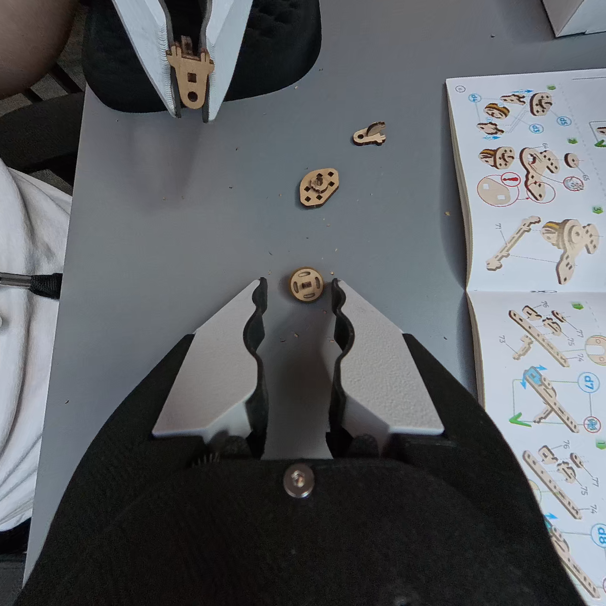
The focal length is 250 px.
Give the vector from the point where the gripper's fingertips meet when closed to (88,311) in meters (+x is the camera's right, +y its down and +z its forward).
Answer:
(-0.141, 0.019, 0.015)

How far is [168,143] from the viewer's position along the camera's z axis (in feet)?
0.624

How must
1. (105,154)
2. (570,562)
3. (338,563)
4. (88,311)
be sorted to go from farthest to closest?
(105,154)
(88,311)
(570,562)
(338,563)

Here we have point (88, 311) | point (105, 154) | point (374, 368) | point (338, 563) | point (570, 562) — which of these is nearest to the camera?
point (338, 563)

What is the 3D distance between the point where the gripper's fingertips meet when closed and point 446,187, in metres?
0.112

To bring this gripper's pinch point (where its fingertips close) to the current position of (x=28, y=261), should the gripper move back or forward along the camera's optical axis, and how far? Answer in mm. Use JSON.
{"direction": "forward", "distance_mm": 24}

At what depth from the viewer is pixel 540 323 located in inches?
5.35

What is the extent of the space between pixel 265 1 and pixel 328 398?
0.909 feet

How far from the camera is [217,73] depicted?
0.107 meters

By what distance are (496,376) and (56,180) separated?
1.987ft

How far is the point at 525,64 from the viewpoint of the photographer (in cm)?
17.5

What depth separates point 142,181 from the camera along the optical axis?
0.185m

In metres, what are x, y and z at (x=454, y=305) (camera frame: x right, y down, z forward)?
(0.089, 0.001, 0.148)

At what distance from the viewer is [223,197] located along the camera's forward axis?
17.7 cm

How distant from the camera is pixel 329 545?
0.042 meters

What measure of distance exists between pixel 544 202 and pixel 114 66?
0.298 metres

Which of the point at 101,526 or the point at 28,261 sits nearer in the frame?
the point at 101,526

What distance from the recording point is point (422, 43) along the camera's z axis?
18.7 cm

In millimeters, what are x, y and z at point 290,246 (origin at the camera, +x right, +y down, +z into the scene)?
(-8, -36, 165)

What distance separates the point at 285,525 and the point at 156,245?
180 mm

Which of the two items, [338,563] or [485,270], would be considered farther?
[485,270]

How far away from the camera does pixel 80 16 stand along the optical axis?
1098 millimetres

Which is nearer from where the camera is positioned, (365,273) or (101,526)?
(101,526)

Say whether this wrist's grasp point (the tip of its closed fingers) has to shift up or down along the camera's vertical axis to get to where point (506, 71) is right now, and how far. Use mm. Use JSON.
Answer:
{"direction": "up", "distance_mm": 147}

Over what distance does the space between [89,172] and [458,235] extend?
0.265 meters

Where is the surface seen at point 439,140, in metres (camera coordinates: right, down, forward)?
(0.092, -0.109, 0.170)

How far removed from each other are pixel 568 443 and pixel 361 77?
0.846 feet
